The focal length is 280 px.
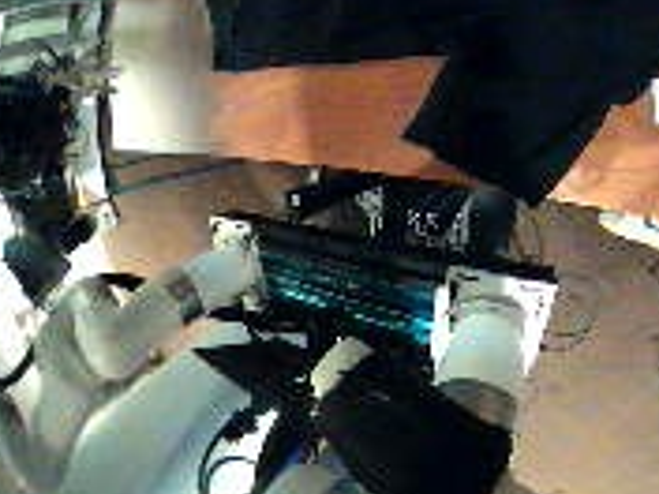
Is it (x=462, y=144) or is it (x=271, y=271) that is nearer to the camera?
(x=462, y=144)

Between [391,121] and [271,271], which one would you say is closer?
[391,121]

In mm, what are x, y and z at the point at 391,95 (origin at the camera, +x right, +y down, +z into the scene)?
(51, -139, 232)

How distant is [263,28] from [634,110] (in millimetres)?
381

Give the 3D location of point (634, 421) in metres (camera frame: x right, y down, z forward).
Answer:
(1.465, 1.006, 0.762)

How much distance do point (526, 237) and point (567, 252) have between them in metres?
0.17

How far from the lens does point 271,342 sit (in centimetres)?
61.6

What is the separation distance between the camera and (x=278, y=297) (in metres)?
0.55

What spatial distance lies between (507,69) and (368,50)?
0.13m

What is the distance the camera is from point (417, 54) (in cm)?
19.9

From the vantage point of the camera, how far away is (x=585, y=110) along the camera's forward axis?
0.14 metres

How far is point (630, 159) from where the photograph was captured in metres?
0.13

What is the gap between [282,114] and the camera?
1.034 ft

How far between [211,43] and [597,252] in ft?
4.00

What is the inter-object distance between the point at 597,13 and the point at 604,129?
0.310 feet

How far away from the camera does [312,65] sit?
0.877 feet

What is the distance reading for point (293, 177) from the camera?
1.36 metres

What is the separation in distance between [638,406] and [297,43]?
188.3 cm

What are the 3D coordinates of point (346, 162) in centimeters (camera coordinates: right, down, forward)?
(1.5, -8.8, 28.9)

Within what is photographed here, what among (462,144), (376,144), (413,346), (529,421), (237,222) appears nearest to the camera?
(462,144)

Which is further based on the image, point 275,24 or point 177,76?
point 177,76

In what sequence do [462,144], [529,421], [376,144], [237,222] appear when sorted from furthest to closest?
[529,421] > [237,222] > [376,144] > [462,144]

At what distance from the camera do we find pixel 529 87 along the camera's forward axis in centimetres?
15.8
